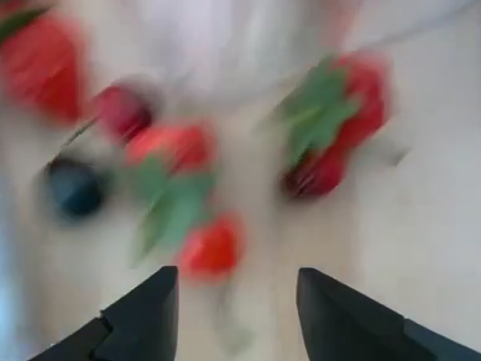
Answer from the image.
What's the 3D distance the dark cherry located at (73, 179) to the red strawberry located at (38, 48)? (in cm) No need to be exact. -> Looks like 4 cm.
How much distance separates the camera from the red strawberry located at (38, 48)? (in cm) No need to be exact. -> About 12 cm.
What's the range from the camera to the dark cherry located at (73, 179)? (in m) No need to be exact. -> Somewhere near 0.13 m.
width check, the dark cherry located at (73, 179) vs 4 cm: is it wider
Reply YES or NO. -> NO.
